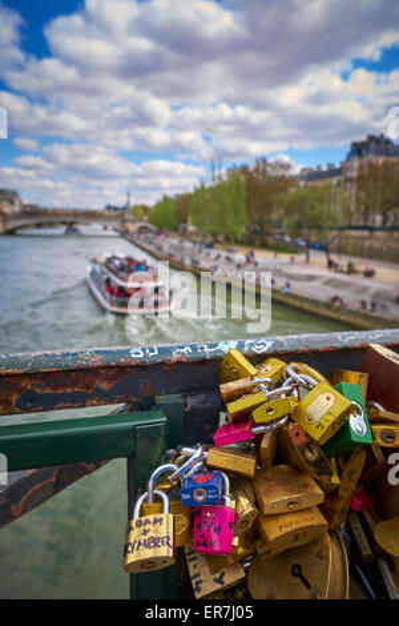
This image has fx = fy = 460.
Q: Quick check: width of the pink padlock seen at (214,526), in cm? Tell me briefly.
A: 2.7 centimetres or so.
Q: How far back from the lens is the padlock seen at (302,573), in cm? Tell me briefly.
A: I'd estimate 34.3 centimetres.
